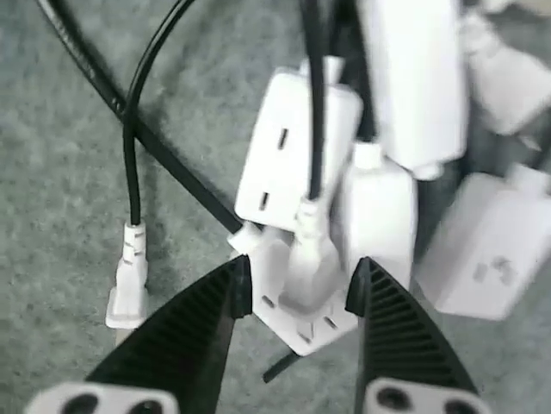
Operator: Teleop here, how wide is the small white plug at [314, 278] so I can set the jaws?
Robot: roughly 1.9 cm
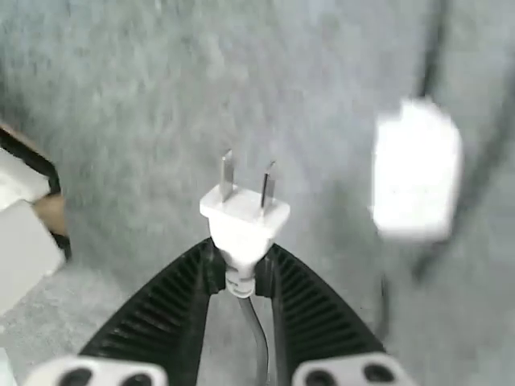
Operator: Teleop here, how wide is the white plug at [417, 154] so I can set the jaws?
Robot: roughly 3.8 cm
